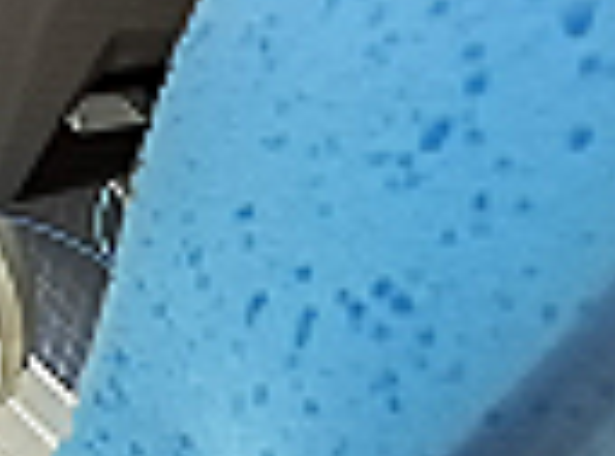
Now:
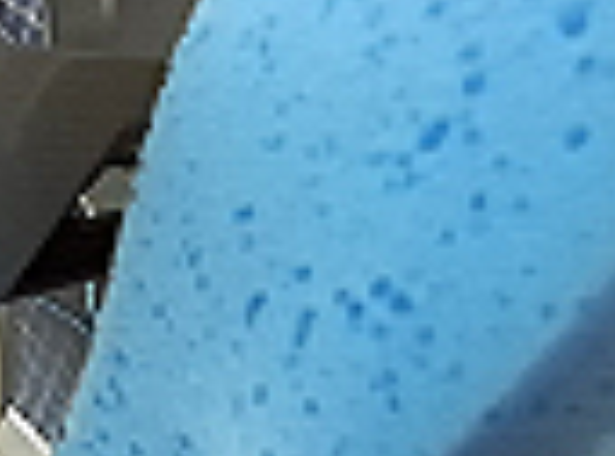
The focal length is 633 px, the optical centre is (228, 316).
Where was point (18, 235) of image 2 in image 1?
[23, 138]
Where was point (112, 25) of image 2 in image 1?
out of view
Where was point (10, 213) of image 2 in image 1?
[14, 118]
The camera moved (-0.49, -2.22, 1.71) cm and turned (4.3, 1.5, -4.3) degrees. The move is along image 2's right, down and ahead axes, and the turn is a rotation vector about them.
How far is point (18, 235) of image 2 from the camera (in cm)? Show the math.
In image 1: (23, 138)
Lens distortion: small
With the camera's turn undone = (23, 138) rotated by (-4.3, -1.5, 4.3) degrees = (21, 172)
Parallax in y = 172 - 235 = -63 px
Pixels from centre = 172 - 316 = -144 px
Depth = (focal length · move down - pixels from centre · move ahead) / parallax = (633 · (-2.22) - (-144) · 1.71) / (-63) = (-1405.26 - (-246.24)) / (-63) = -1159.02 / (-63) = 18.4 cm
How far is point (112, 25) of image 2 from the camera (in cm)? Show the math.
In image 1: out of view, so can't triangulate
Depth by eye ≈ 59.1 cm
